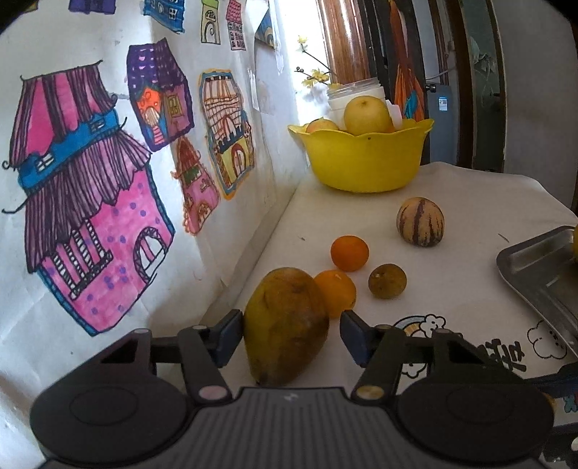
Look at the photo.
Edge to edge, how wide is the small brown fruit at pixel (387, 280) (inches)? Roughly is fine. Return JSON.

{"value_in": 1}

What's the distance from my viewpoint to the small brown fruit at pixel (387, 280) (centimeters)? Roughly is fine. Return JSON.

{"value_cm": 18}

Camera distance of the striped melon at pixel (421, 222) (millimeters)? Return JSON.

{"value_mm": 227}

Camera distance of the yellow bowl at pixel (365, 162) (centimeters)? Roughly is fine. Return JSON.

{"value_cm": 31}

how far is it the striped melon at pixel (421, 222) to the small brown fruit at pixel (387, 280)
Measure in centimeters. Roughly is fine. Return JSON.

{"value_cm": 8}

